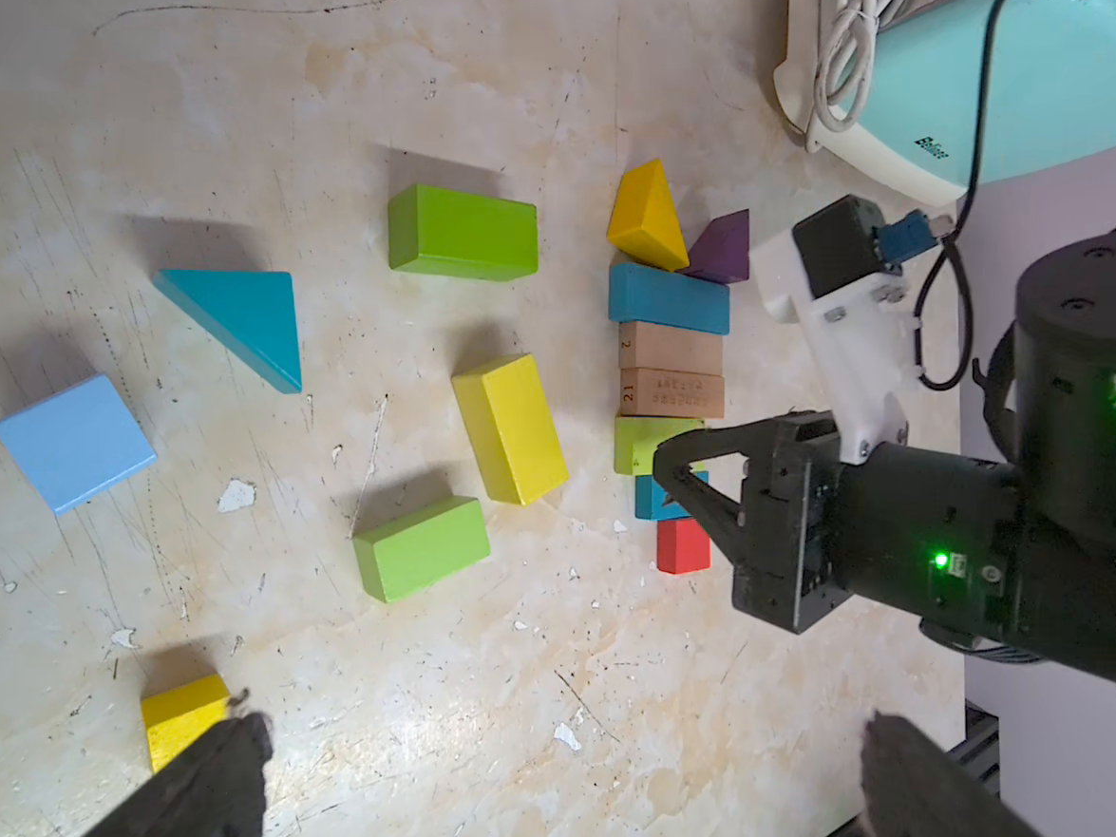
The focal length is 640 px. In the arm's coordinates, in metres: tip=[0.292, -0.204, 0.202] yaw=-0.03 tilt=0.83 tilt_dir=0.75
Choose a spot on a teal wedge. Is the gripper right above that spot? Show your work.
Teal wedge: at (246, 323)
Spot straight below the gripper: (252, 570)
Offset right in the image: about -0.012 m
Offset up in the image: about 0.084 m
Image right, in the arm's axes = (cos(yaw), sin(yaw)) = (cos(-0.03), sin(-0.03)) = (1.000, -0.030)
Image up, in the arm's axes = (-sin(yaw), cos(yaw)) = (0.030, 1.000)
Move = offset right * image right + offset up * image up = -0.012 * (1.000, -0.030) + 0.084 * (0.030, 1.000) = (-0.009, 0.084) m
New position = tip + move = (0.292, -0.204) + (-0.009, 0.084) = (0.283, -0.120) m
Length of the move = sqrt((-0.009)^2 + 0.084^2) = 0.084 m
Lined up (within 0.02 m)? 0.084 >= 0.02, so no
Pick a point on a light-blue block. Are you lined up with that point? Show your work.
Light-blue block: at (71, 444)
Spot straight below the gripper: (252, 570)
Offset right in the image: about -0.057 m
Offset up in the image: about 0.045 m
Image right, in the arm's axes = (cos(yaw), sin(yaw)) = (cos(-0.03), sin(-0.03)) = (1.000, -0.030)
Image up, in the arm's axes = (-sin(yaw), cos(yaw)) = (0.030, 1.000)
Move = offset right * image right + offset up * image up = -0.057 * (1.000, -0.030) + 0.045 * (0.030, 1.000) = (-0.056, 0.047) m
New position = tip + move = (0.292, -0.204) + (-0.056, 0.047) = (0.236, -0.157) m
Length of the move = sqrt((-0.056)^2 + 0.047^2) = 0.073 m
Lined up (within 0.02 m)? 0.073 >= 0.02, so no
